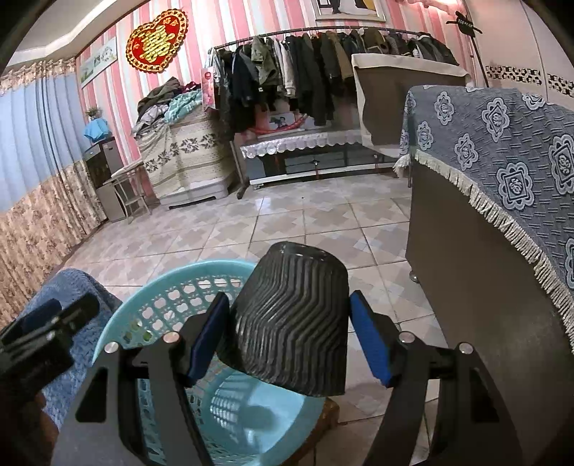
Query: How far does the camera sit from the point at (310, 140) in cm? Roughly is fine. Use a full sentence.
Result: Along the camera's viewing axis, the point at (310, 140) is 170 centimetres out.
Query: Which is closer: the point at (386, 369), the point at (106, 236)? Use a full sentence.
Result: Between the point at (386, 369) and the point at (106, 236), the one closer to the camera is the point at (386, 369).
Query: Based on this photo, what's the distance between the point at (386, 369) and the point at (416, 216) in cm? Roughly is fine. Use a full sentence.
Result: Measured in 3D, the distance from the point at (386, 369) to the point at (416, 216) is 71 centimetres.
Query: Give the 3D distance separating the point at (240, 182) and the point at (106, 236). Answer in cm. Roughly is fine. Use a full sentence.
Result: The Euclidean distance from the point at (240, 182) to the point at (106, 236) measures 168 centimetres.
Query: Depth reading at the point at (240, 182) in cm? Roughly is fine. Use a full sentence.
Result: The estimated depth of the point at (240, 182) from the camera is 211 centimetres.
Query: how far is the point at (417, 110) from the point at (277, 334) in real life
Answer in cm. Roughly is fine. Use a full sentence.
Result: The straight-line distance between the point at (277, 334) and the point at (417, 110) is 65 centimetres.
